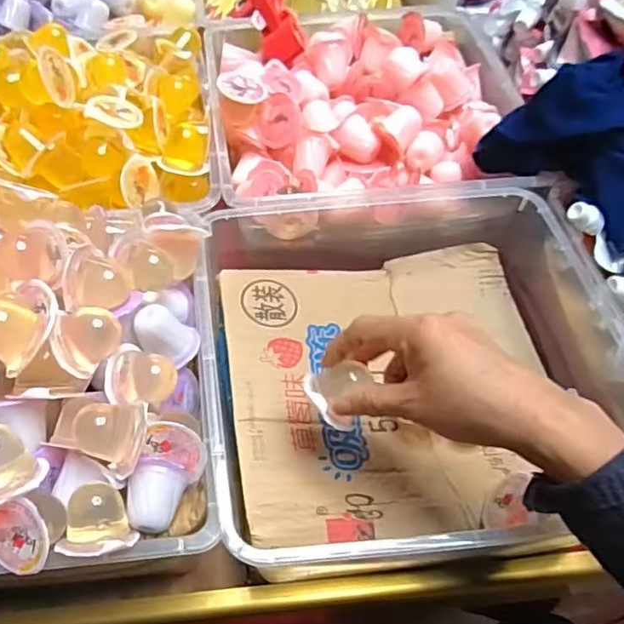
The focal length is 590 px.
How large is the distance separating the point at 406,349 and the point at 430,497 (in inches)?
5.48

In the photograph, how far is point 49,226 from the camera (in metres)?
0.41

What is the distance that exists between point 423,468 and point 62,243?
31.6 cm

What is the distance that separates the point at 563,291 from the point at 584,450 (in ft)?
0.93

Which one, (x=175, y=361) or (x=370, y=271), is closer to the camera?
(x=175, y=361)

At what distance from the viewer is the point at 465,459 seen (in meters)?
0.47

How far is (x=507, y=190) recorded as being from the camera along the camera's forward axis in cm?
56.1

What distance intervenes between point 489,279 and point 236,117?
28.9 centimetres

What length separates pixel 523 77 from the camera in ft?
2.16

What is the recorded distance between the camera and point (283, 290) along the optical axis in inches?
21.03

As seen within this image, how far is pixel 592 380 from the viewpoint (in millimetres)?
520

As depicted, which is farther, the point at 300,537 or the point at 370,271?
the point at 370,271

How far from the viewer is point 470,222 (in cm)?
60.7

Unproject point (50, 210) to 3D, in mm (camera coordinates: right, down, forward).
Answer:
(-194, -72, 430)

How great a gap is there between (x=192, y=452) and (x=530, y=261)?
1.226 feet

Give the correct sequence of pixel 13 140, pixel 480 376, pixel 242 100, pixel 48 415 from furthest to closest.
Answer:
pixel 242 100, pixel 13 140, pixel 48 415, pixel 480 376

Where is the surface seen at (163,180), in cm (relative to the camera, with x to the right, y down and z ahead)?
(-14.4, -12.0, 56.8)

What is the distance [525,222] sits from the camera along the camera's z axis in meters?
0.59

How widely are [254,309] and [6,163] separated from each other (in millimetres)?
251

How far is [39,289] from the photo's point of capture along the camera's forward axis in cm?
38.6

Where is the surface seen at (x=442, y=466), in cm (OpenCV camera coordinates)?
(9.8, 12.3, 46.5)

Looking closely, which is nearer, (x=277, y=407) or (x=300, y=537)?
(x=300, y=537)

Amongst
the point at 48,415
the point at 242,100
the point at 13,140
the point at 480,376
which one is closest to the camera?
the point at 480,376
